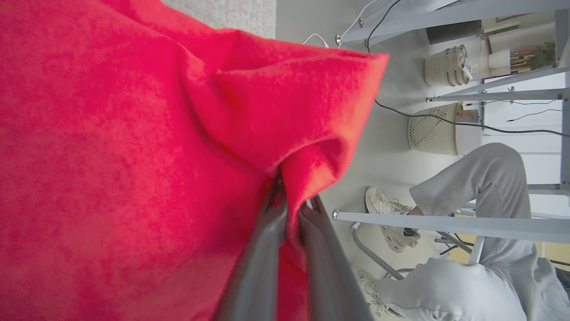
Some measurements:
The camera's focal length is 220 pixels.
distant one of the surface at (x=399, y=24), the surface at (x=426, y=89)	The surface at (x=426, y=89)
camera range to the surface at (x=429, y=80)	145.2 centimetres
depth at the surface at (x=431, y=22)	57.2 centimetres
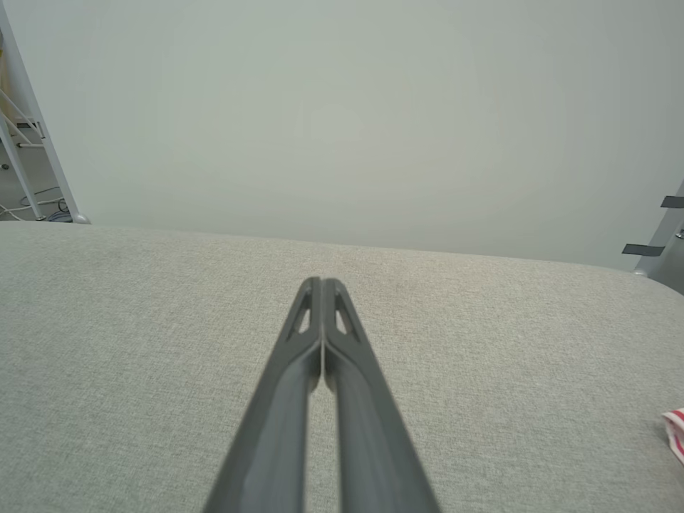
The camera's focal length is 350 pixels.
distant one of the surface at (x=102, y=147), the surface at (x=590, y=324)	The surface at (x=102, y=147)
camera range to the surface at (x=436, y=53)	51.7 centimetres
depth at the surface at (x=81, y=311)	30.8 centimetres
